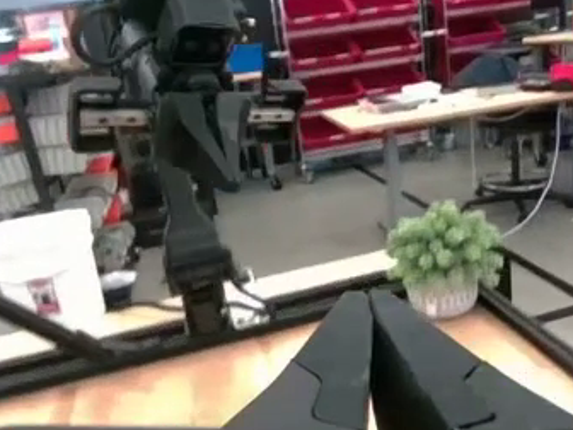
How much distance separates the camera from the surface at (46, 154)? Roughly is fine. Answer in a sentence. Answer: That's 250 cm.
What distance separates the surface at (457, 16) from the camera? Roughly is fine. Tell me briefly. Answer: Somewhere near 446 cm.
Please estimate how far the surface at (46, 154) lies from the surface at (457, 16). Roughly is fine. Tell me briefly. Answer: roughly 344 cm
